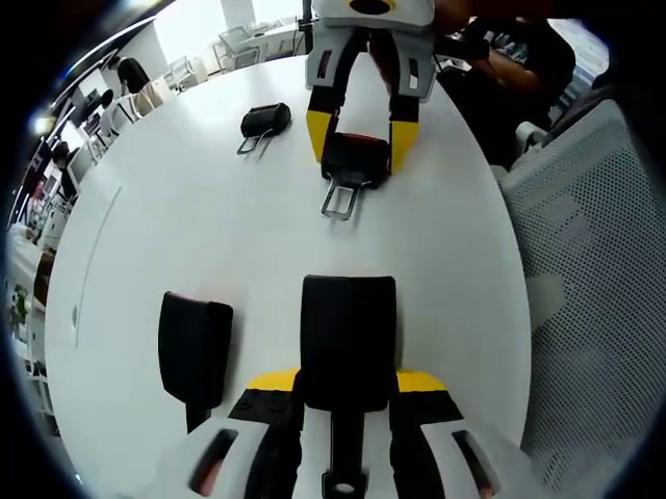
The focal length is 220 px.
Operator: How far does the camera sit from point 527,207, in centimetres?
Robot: roughly 15.7 centimetres
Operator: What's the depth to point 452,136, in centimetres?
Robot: roughly 20.3 centimetres
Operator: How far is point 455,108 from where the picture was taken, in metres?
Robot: roughly 0.233 metres
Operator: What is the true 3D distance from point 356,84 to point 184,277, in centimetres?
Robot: roughly 33.5 centimetres
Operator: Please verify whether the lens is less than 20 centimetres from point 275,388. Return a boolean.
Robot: true
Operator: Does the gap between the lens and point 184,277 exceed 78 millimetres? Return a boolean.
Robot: true
